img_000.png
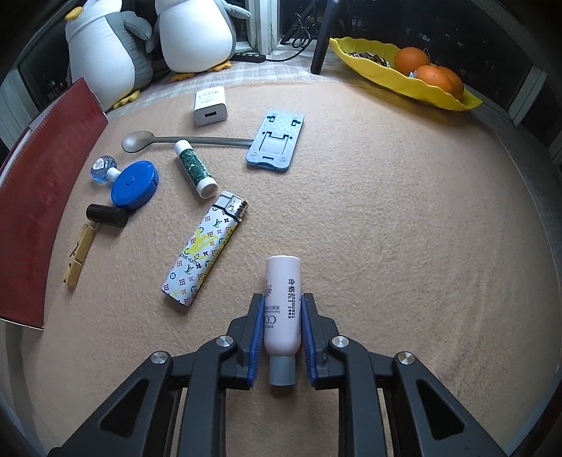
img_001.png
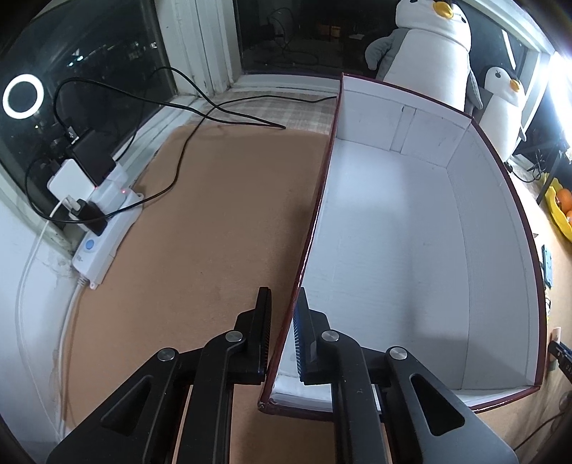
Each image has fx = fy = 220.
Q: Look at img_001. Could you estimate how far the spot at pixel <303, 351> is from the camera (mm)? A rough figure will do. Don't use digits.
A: seventy-three millimetres
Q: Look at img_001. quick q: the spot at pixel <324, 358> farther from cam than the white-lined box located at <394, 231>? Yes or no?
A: no
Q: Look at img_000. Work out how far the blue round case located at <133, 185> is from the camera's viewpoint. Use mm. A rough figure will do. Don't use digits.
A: one hundred fifty millimetres
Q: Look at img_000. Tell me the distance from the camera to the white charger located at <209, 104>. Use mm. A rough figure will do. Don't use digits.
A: one hundred seventy-eight millimetres
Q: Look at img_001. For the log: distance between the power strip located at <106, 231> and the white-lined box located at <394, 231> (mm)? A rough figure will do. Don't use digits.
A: three hundred twenty-one millimetres
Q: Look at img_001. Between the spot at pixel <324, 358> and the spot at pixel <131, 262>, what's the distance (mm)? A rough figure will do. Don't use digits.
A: two hundred thirty millimetres
